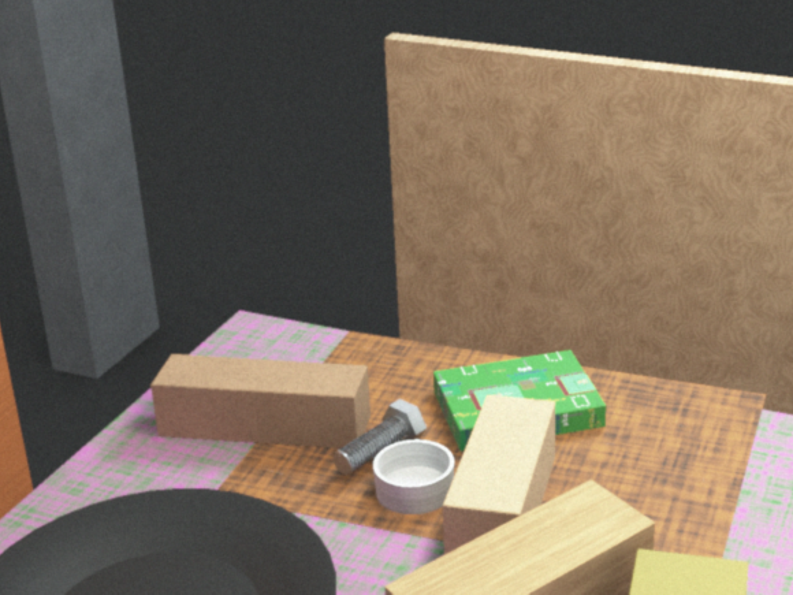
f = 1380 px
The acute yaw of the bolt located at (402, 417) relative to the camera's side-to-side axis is 47°.
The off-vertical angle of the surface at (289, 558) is 70°.
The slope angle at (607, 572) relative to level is 90°.
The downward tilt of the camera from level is 28°.
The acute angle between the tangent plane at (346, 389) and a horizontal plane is 1°.
